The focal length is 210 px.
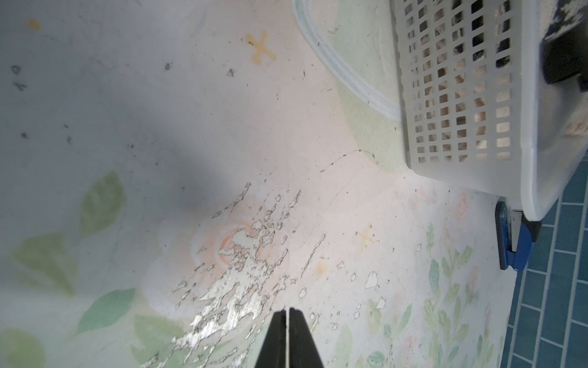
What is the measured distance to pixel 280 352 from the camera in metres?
0.066

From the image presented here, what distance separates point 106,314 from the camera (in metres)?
0.112

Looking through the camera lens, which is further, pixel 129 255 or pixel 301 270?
pixel 301 270

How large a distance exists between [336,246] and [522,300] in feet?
2.415

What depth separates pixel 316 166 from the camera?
0.585ft

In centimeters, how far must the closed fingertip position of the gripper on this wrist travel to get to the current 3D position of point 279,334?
2.1

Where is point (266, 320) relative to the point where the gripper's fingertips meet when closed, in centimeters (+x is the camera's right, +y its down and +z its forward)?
(-1.7, 4.3, 6.8)

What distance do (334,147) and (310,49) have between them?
0.077m

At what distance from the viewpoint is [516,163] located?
14.6cm

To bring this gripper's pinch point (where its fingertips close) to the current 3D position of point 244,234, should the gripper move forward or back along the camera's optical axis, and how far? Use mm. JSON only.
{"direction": "forward", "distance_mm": 54}

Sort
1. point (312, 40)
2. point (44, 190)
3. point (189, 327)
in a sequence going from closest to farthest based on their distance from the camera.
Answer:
point (44, 190), point (189, 327), point (312, 40)

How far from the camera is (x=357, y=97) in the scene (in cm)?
19.8

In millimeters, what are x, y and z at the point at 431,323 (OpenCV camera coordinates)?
(218, 183, 312)

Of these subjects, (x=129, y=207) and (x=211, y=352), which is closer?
(x=129, y=207)

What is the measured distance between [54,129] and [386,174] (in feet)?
0.841

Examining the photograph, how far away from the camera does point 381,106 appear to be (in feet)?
0.708

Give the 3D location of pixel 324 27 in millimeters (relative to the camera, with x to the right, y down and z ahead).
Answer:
(30, -131, 173)

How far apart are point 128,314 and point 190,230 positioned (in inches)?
2.09

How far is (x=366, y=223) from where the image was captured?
21.7cm

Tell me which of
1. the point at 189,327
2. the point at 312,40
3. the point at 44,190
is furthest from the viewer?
the point at 312,40

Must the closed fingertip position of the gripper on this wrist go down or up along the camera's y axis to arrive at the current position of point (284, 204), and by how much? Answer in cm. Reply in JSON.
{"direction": "up", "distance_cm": 4.3}

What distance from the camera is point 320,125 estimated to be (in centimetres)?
17.7

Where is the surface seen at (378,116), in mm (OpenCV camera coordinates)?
(95, -76, 216)

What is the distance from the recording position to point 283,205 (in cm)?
16.4

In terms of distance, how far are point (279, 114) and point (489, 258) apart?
0.542 meters

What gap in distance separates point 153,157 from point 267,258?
10.0cm

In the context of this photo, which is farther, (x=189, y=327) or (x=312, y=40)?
(x=312, y=40)
